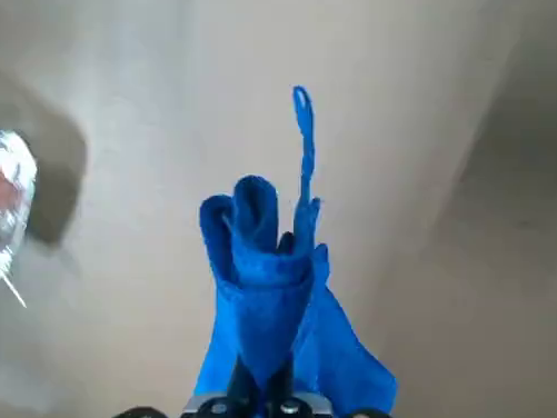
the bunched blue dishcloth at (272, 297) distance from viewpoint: 12.9 centimetres
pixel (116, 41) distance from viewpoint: 38.5 centimetres
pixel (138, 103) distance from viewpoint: 40.2 centimetres
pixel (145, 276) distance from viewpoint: 46.8 centimetres
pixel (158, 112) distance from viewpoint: 40.3 centimetres
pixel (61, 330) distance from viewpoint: 50.8 centimetres
